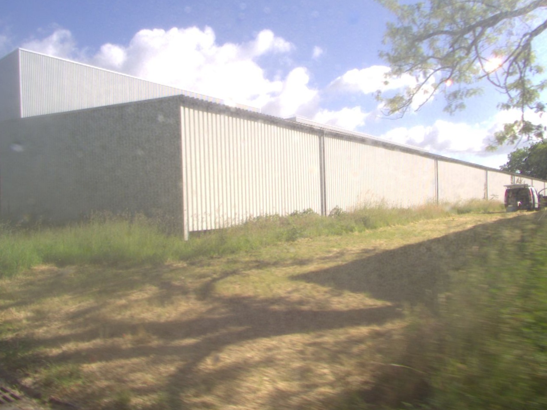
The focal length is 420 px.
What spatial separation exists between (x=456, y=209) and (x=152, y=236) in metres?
22.0

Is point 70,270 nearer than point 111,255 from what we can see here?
Yes

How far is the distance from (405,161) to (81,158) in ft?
59.4

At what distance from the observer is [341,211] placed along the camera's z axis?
19.5 metres

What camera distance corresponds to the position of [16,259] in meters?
8.77

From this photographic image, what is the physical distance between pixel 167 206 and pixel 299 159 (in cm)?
613

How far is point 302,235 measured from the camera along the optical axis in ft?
44.2

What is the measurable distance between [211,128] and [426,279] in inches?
331

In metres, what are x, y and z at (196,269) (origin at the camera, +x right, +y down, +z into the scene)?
(-1.51, 1.23, 8.31)

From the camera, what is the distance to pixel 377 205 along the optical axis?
20533 millimetres

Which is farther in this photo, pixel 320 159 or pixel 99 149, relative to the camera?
pixel 320 159

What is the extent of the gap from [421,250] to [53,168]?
14952 mm

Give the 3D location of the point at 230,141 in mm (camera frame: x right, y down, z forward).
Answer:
(-1427, -2016, 14008)

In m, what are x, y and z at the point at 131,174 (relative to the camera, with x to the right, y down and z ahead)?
(-4.75, -0.99, 14.20)

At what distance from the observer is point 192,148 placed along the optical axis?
12.7 metres

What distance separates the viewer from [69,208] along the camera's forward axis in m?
16.9

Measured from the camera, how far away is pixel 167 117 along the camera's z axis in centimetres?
1289

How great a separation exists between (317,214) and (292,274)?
9.05 m

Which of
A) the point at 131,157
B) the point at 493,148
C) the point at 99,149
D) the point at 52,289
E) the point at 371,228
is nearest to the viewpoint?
the point at 52,289

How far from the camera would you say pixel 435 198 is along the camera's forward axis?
2978cm

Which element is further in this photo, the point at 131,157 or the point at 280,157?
the point at 280,157

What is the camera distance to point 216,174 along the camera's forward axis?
13.5 metres

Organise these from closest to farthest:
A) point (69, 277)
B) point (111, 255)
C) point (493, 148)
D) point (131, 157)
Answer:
point (69, 277), point (111, 255), point (493, 148), point (131, 157)
